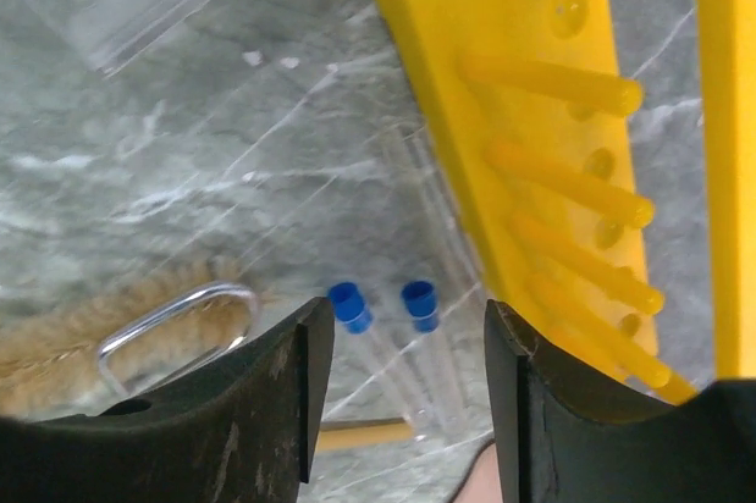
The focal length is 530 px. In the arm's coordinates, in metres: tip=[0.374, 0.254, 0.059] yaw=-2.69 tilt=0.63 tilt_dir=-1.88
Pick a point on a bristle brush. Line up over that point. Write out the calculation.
Bristle brush: pixel (60, 335)
Where the gripper would land: (349, 244)
Error right in the image ≈ -0.091 m
Error up in the image ≈ -0.006 m
Image right, in the arm's axes = (cos(yaw), sin(yaw)) = (cos(-2.69), sin(-2.69)) = (-0.900, -0.436)
Image up, in the arm's axes = (-sin(yaw), cos(yaw)) = (0.436, -0.900)
Move = error right × image right + error up × image up = -0.091 × (-0.900, -0.436) + (-0.006) × (0.436, -0.900) = (0.079, 0.045) m
New position = tip + move = (0.374, 0.254) + (0.079, 0.045) = (0.453, 0.299) m
Length of the move = √(0.079² + 0.045²) = 0.091 m
Lined up before moving (within 0.02 m)? 0.091 ≥ 0.02, so no
